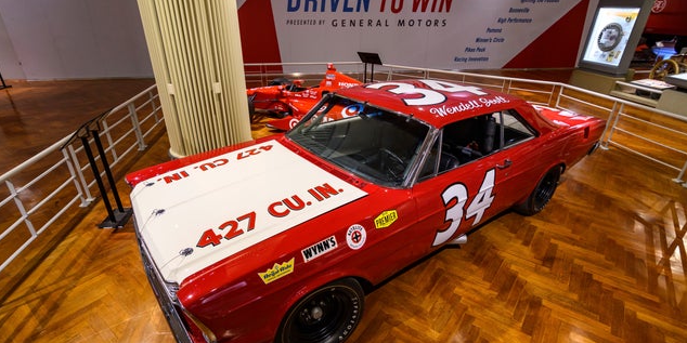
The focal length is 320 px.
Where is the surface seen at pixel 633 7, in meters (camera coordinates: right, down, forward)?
(7.40, -4.20, 8.19)

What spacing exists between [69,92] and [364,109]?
9.31 meters

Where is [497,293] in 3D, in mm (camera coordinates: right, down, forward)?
(1252, 992, 2600)

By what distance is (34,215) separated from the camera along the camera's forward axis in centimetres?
349

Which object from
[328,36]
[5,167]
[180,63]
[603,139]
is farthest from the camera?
[328,36]

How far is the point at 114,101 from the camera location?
7.67 meters

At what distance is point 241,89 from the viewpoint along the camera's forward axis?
152 inches

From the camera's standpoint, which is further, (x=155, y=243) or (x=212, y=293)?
(x=155, y=243)

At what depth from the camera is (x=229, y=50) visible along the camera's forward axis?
3.59 meters

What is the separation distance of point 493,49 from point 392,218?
40.3 feet

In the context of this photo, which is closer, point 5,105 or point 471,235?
point 471,235

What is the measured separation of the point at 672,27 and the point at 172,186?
20.1 m

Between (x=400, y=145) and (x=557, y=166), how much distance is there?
6.71 feet

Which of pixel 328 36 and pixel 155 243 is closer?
pixel 155 243

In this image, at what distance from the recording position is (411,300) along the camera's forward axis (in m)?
2.52

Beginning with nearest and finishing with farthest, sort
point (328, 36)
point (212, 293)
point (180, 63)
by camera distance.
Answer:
point (212, 293), point (180, 63), point (328, 36)

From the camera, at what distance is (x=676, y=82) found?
7.11 metres

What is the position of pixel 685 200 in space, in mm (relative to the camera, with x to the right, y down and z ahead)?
(4304, 368, 4038)

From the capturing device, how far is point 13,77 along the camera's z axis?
9396 millimetres

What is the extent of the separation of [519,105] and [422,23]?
9.09 metres

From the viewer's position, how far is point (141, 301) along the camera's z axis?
2.46m

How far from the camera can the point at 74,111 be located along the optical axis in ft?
22.4

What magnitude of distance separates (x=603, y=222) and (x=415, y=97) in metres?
2.71
